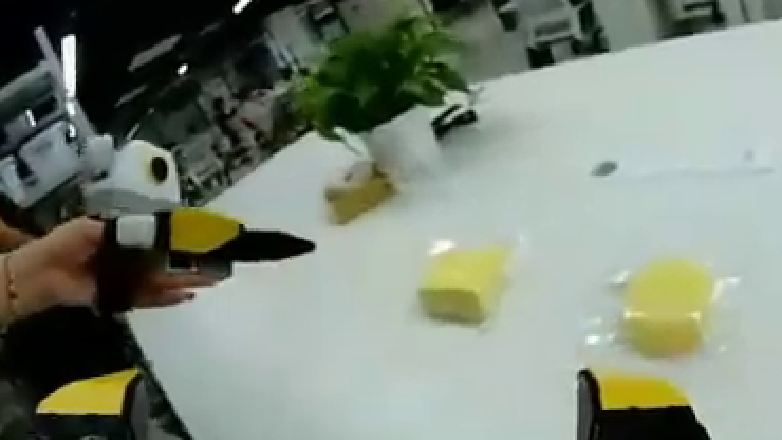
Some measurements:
Pushing the square block at (466, 282) to the potted plant moves it, in depth from the camera, farther
To place the rounder block at (668, 305) at the potted plant, the robot would have to move it horizontally to the left in the image.
The side of the image the square block at (466, 282) must move toward to reach the rounder block at (668, 305) is the right.
Vertical direction of the potted plant from the square block at (466, 282) in the frame: up
Judged by distance to the camera, the potted plant versus the rounder block at (668, 305) is farther.
the on-screen vertical direction for getting the potted plant to the rounder block at (668, 305) is down
